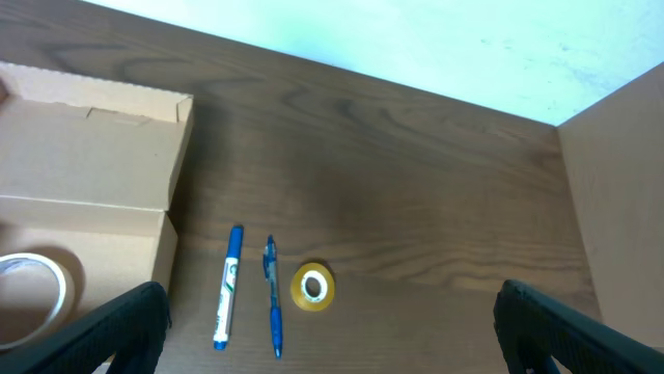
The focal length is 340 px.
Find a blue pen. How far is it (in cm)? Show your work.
Position in the image: (226, 294)
Opposite edges: (219, 350), (237, 225)
Span in the image = √((237 - 219)² + (350 - 225)²) = 126 px
Physical span ≈ 14.5 cm
Depth = focal length × physical span / span in the image = 340 × 14.5 / 126 = 39.1 cm
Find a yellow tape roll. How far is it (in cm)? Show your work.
Position in the image: (312, 302)
Opposite edges: (312, 263), (312, 311)
Span in the image = 311 - 263 = 48 px
Physical span ≈ 5.8 cm
Depth = focal length × physical span / span in the image = 340 × 5.8 / 48 = 41.1 cm
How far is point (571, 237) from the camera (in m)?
0.587
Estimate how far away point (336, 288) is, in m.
0.443
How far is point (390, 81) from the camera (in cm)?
61.4
